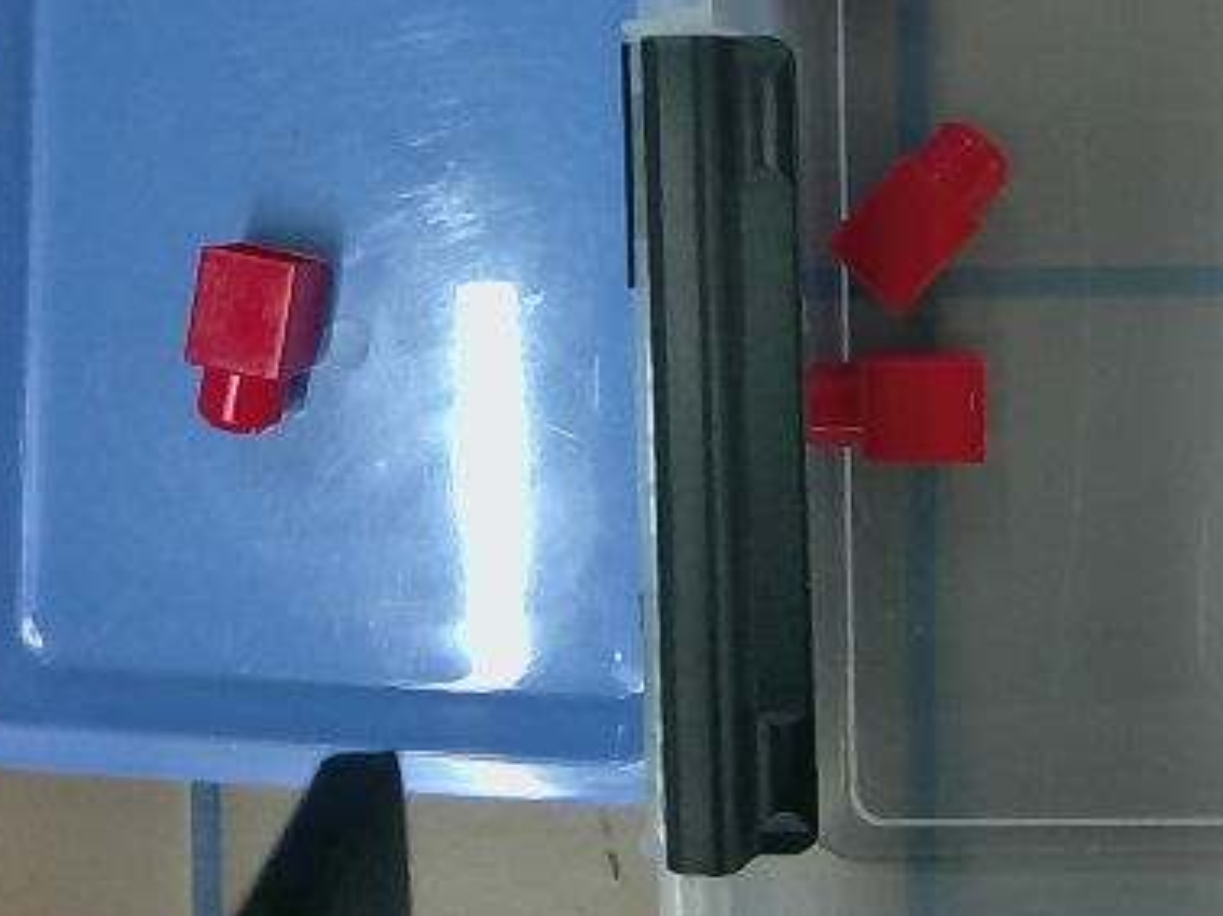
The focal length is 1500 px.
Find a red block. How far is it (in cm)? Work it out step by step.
Pixel: (257, 322)
Endpoints: (239, 432), (269, 247)
Size in pixels = sqrt((269 - 239)^2 + (432 - 247)^2) = 187 px
Actual size ≈ 5.9 cm
Depth = focal length * actual size / size in pixels = 1500 * 5.9 / 187 = 47.3 cm
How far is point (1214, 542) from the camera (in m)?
0.480
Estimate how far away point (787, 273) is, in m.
0.317
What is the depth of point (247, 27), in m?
0.489
